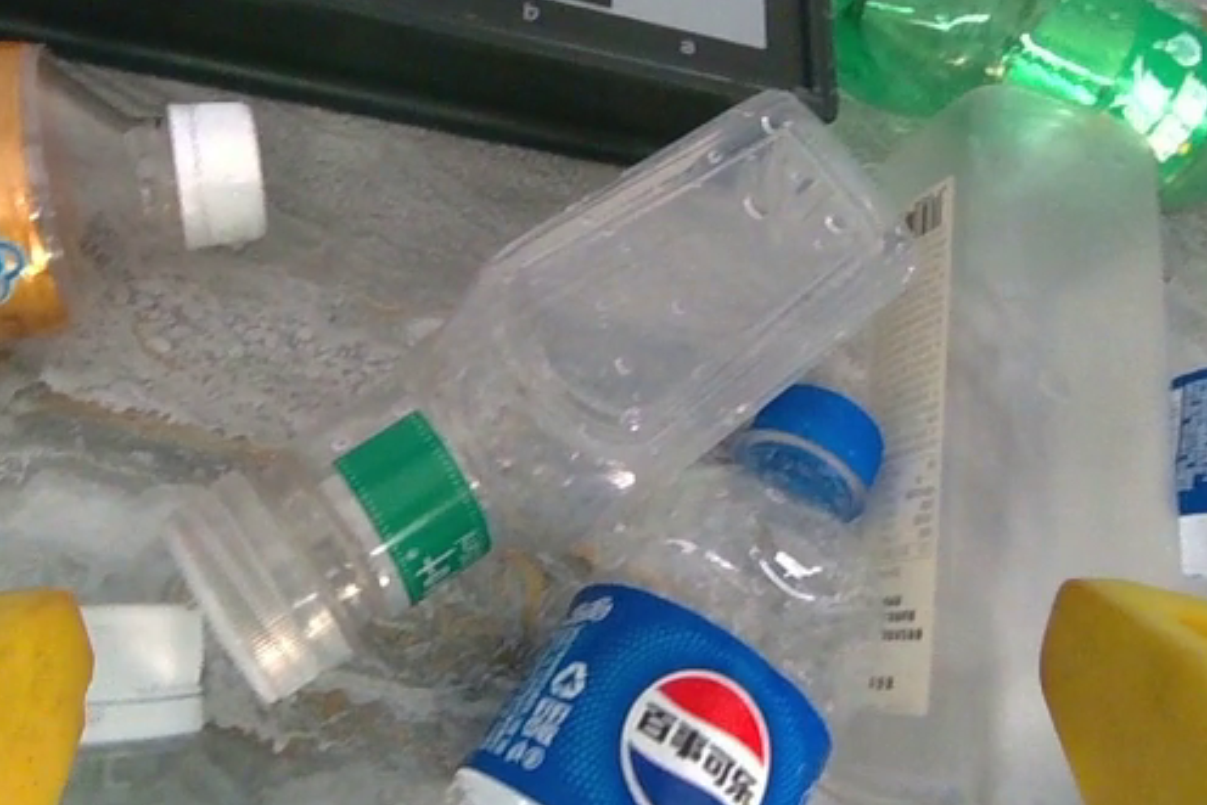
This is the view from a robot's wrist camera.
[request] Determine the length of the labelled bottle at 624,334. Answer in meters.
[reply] 0.159 meters
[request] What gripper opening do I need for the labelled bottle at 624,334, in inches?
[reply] 1.9 inches
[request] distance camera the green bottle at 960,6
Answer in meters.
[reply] 0.254 meters
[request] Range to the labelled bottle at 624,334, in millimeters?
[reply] 184 millimeters
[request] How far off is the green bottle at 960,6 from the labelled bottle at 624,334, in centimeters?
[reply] 14.5 centimeters
